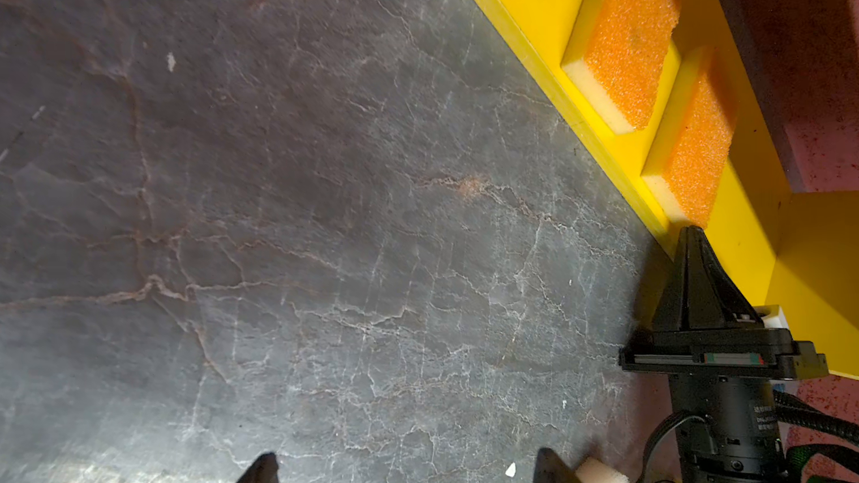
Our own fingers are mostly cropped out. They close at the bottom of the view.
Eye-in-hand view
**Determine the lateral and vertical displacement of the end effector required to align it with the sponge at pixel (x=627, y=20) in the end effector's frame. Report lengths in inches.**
5.2 in to the right / 4.0 in up

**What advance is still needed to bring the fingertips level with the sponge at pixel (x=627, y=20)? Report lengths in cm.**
Approx. 19.4 cm

